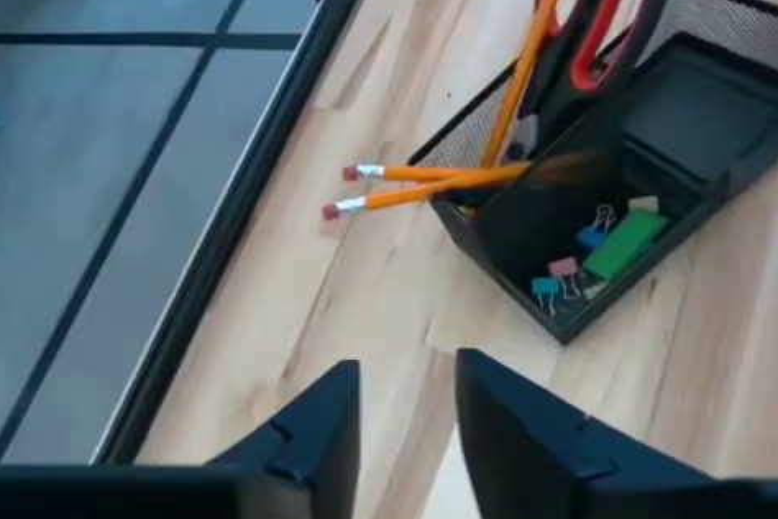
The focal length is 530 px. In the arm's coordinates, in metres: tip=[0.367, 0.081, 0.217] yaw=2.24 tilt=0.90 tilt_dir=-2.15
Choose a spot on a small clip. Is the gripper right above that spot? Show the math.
Small clip: at (645, 202)
Spot straight below the gripper: (533, 496)
Error right in the picture ~ 0.090 m
Error up in the picture ~ 0.154 m
Picture right, in the arm's axes = (cos(yaw), sin(yaw)) = (cos(2.24), sin(2.24)) = (-0.620, 0.784)
Picture up, in the arm's axes = (-sin(yaw), cos(yaw)) = (-0.784, -0.620)
Move = error right * picture right + error up * picture up = 0.090 * (-0.620, 0.784) + 0.154 * (-0.784, -0.620) = (-0.177, -0.025) m
New position = tip + move = (0.367, 0.081) + (-0.177, -0.025) = (0.190, 0.056) m
Length of the move = sqrt((-0.177)**2 + (-0.025)**2) = 0.179 m
Lined up (within 0.02 m)? 0.179 >= 0.02, so no
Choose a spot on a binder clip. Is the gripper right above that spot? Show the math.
Binder clip: at (562, 268)
Spot straight below the gripper: (533, 496)
Error right in the picture ~ 0.037 m
Error up in the picture ~ 0.127 m
Picture right, in the arm's axes = (cos(yaw), sin(yaw)) = (cos(2.24), sin(2.24)) = (-0.620, 0.784)
Picture up, in the arm's axes = (-sin(yaw), cos(yaw)) = (-0.784, -0.620)
Move = error right * picture right + error up * picture up = 0.037 * (-0.620, 0.784) + 0.127 * (-0.784, -0.620) = (-0.123, -0.050) m
New position = tip + move = (0.367, 0.081) + (-0.123, -0.050) = (0.244, 0.031) m
Length of the move = sqrt((-0.123)**2 + (-0.050)**2) = 0.133 m
Lined up (within 0.02 m)? 0.133 >= 0.02, so no
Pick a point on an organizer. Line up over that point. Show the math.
Organizer: at (732, 84)
Spot straight below the gripper: (533, 496)
Error right in the picture ~ 0.156 m
Error up in the picture ~ 0.230 m
Picture right, in the arm's axes = (cos(yaw), sin(yaw)) = (cos(2.24), sin(2.24)) = (-0.620, 0.784)
Picture up, in the arm's axes = (-sin(yaw), cos(yaw)) = (-0.784, -0.620)
Move = error right * picture right + error up * picture up = 0.156 * (-0.620, 0.784) + 0.230 * (-0.784, -0.620) = (-0.277, -0.020) m
New position = tip + move = (0.367, 0.081) + (-0.277, -0.020) = (0.090, 0.061) m
Length of the move = sqrt((-0.277)**2 + (-0.020)**2) = 0.278 m
Lined up before the move (within 0.02 m)? 0.278 >= 0.02, so no
